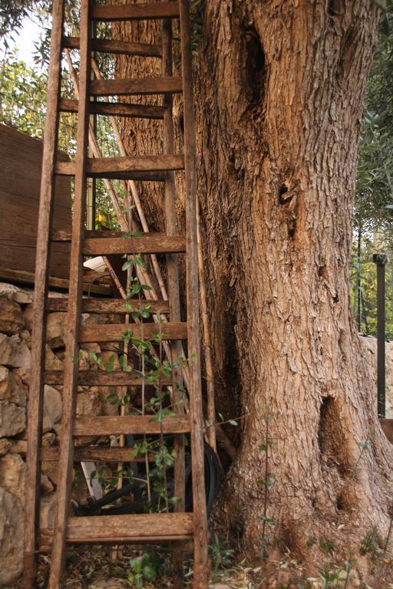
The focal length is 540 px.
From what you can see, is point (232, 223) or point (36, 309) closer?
point (36, 309)

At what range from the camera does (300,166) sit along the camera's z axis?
9.02ft

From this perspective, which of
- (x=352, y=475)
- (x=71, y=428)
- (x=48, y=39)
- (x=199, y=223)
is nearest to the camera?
(x=71, y=428)

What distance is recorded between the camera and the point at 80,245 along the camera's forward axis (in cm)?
243

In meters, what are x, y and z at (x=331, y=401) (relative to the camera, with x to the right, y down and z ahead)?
(0.71, 0.56, 2.80)

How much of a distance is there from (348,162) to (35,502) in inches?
89.7

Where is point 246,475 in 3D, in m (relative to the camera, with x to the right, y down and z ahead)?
(0.26, 0.94, 2.77)

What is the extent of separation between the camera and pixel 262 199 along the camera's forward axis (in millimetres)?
2838

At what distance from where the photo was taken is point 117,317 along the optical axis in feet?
10.9

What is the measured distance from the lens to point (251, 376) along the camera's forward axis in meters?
2.95

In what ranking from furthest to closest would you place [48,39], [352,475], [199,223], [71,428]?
[48,39] > [199,223] > [352,475] > [71,428]

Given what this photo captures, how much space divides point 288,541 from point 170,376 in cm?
98

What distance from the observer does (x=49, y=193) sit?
2488 mm

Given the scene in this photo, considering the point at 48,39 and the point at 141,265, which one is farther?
the point at 48,39

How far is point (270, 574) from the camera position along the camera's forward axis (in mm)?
2430

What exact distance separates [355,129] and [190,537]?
7.24ft

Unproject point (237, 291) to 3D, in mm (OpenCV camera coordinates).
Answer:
(239, -16, 3115)

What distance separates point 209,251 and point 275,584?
1.82 m

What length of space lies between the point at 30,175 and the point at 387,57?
2.66m

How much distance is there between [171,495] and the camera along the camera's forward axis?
8.27ft

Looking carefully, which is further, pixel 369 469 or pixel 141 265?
pixel 369 469

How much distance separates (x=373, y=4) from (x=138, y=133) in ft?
5.29

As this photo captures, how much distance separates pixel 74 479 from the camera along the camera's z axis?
8.25 feet
